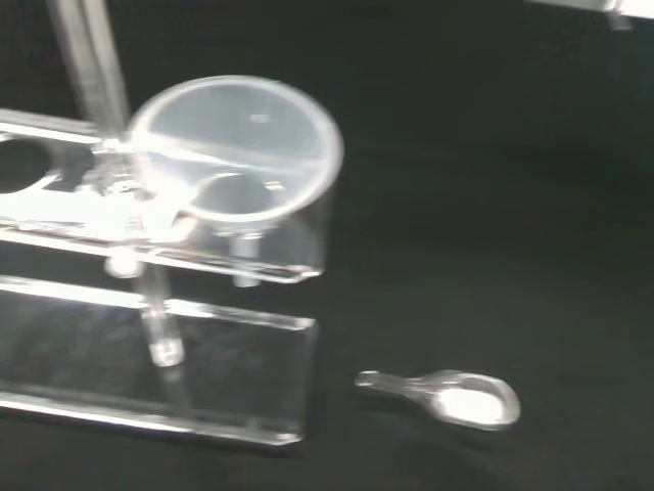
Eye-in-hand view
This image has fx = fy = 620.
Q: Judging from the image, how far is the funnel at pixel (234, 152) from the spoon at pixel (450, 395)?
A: Straight-line distance, the funnel at pixel (234, 152) to the spoon at pixel (450, 395): 24 centimeters.
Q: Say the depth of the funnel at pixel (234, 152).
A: From the lens, the funnel at pixel (234, 152) is about 32 centimeters away.
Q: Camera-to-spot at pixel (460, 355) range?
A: The picture puts the spot at pixel (460, 355) at a depth of 47 centimeters.
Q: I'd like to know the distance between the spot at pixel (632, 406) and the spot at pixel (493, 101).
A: The distance from the spot at pixel (632, 406) to the spot at pixel (493, 101) is 35 centimeters.
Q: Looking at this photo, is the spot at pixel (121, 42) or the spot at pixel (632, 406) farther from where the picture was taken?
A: Between the spot at pixel (121, 42) and the spot at pixel (632, 406), the greater distance from the camera belongs to the spot at pixel (121, 42).
